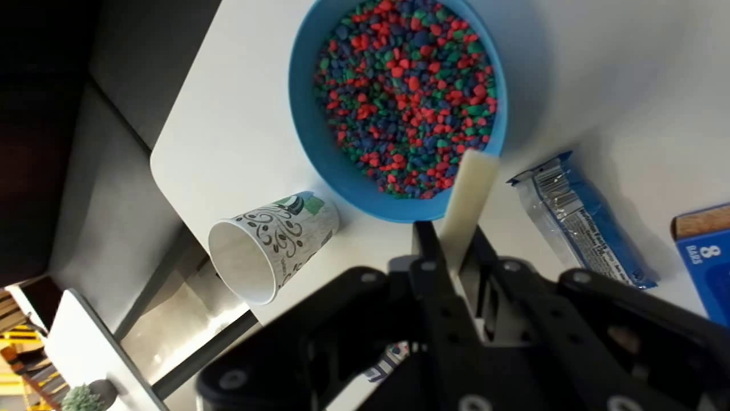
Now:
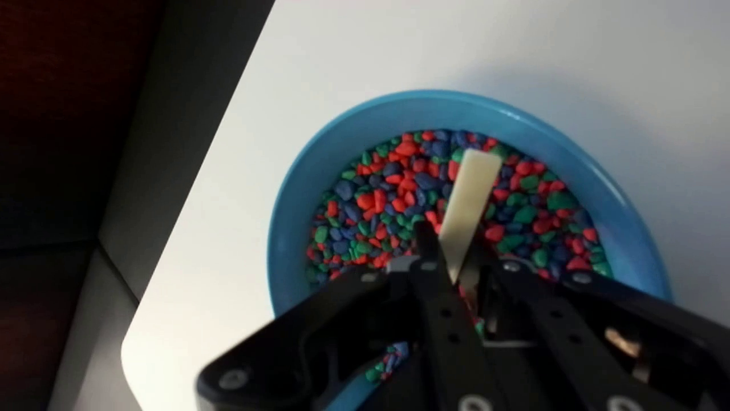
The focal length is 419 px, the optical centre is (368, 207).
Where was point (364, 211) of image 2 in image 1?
[354, 48]
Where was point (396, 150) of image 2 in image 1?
[379, 6]
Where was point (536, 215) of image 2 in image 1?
[460, 57]
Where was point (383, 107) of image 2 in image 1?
out of view
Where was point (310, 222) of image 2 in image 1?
[317, 54]
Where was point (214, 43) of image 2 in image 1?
out of view
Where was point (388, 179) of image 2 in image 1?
[372, 26]
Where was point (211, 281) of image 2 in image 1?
[230, 103]
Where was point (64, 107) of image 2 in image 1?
out of view
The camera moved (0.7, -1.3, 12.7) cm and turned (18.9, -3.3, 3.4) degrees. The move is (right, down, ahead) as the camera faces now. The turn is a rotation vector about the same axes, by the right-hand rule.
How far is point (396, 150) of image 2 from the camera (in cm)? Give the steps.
Match in image 1: (379, 6)
Lens distortion: small
Without the rotation = (379, 6) rotated by (-18.9, 3.3, -3.4) degrees = (394, 156)
Disparity in y = 156 - 150 = 6 px, too small to triangulate
Depth by eye ≈ 19.5 cm
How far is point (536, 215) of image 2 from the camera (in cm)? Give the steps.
Match in image 1: (460, 57)
Lens distortion: small
Without the rotation = (460, 57) rotated by (-18.9, 3.3, -3.4) degrees = (475, 195)
Disparity in x = 475 - 536 = -61 px
Pixels from centre = 475 - 368 = 107 px
Depth = (focal length * move right - pixels from centre * move ahead) / disparity = (419 * 0.7 - 107 * 12.7) / (-61) = (293.3 - 1358.9) / (-61) = -1065.6 / (-61) = 17.5 cm
